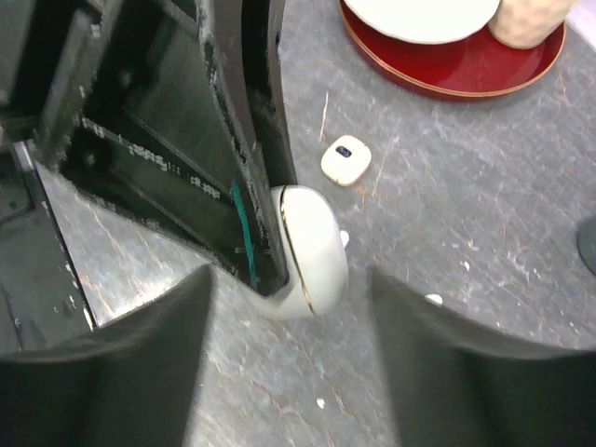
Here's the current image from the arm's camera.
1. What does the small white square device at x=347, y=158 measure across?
4.5 cm
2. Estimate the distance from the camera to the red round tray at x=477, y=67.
46.5 cm
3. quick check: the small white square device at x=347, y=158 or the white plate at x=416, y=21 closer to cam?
the small white square device
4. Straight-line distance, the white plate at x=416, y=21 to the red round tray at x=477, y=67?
9.8 cm
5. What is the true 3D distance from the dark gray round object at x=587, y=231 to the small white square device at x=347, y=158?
26.7 cm
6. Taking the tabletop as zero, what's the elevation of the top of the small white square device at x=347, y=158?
2.4 cm
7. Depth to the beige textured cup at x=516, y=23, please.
44.8 cm
